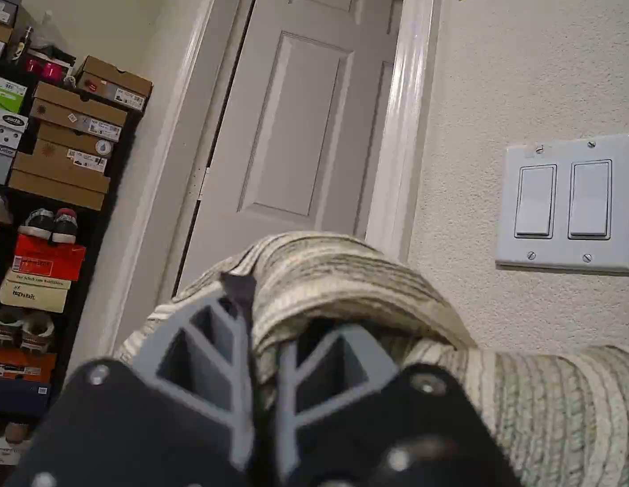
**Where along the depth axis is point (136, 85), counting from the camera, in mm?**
~1403mm

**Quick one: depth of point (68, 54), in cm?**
~133.0cm

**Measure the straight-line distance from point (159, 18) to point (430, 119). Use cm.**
~158.9cm

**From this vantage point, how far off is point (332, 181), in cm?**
~129.8cm

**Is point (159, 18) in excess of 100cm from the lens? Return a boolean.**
True

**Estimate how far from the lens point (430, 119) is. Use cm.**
~49.8cm

